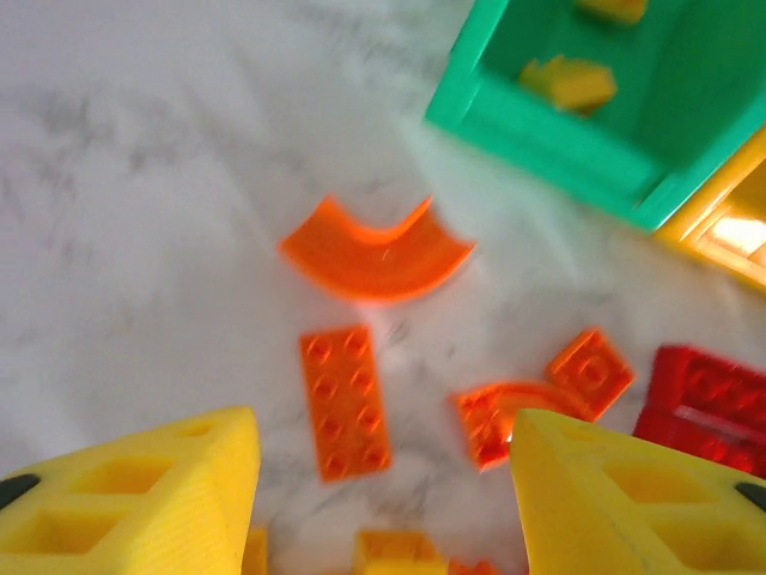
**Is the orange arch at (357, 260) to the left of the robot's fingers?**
Yes

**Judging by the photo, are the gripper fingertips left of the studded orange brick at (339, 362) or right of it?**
Right

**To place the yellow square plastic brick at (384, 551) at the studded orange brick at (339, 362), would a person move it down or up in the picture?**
Up

